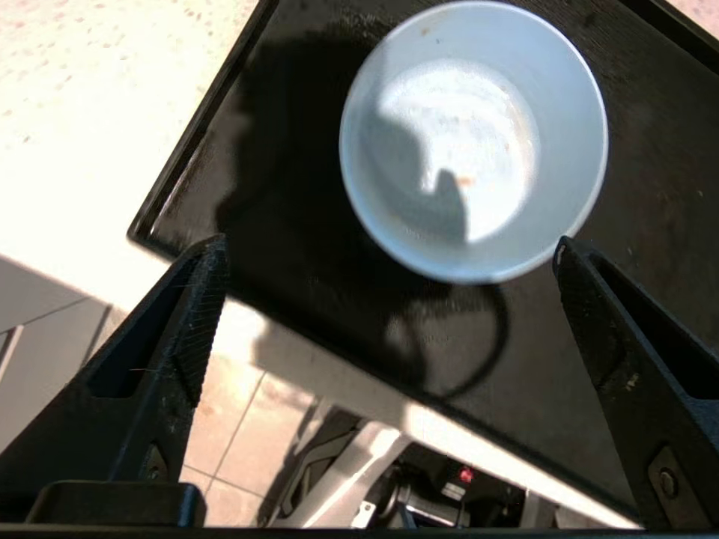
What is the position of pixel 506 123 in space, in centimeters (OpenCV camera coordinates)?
(7.7, -7.7, 25.9)

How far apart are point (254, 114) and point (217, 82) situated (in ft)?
0.08

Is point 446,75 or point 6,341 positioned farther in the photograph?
point 6,341

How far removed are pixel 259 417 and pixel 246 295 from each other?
0.95m

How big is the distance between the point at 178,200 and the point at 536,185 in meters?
0.19

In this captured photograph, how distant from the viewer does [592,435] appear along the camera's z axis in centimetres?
30.0

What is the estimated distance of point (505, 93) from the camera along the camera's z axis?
25.3 centimetres

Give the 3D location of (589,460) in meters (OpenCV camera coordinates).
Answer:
(0.142, 0.119, 0.300)

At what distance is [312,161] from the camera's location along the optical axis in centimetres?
25.7

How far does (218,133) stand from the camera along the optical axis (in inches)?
9.83

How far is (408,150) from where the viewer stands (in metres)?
0.26

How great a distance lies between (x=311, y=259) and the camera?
0.865 feet

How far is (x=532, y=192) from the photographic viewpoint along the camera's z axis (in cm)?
25.7

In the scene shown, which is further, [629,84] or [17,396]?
[17,396]

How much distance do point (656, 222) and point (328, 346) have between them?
205 mm

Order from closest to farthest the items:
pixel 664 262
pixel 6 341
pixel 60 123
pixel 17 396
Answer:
pixel 60 123
pixel 664 262
pixel 6 341
pixel 17 396

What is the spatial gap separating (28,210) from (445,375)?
0.24m

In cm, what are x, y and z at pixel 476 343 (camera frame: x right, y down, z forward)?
(6.8, 4.3, 28.3)

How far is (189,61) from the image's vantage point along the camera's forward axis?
247 millimetres

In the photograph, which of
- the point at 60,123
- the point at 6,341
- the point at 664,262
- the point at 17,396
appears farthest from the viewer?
the point at 17,396

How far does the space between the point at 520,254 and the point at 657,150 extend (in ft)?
0.40

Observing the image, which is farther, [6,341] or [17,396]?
[17,396]

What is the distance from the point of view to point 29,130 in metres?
0.24
